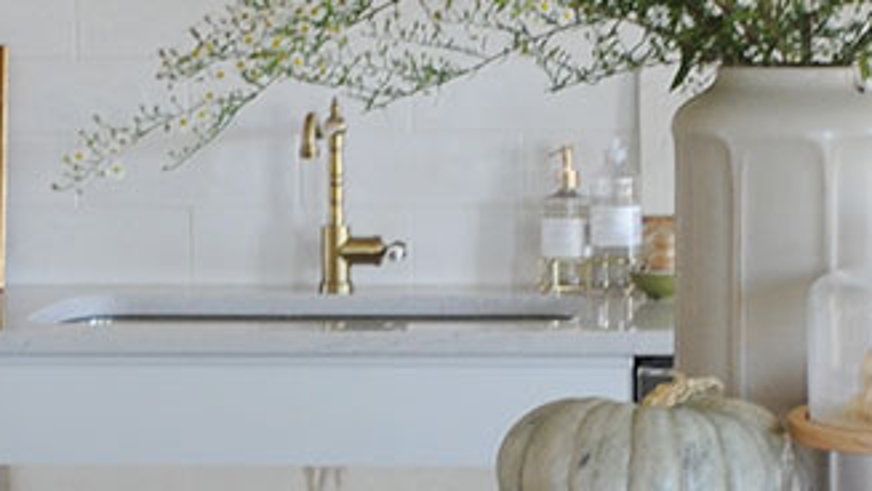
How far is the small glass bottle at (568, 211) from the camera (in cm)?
481.6
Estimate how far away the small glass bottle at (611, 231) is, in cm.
481.6
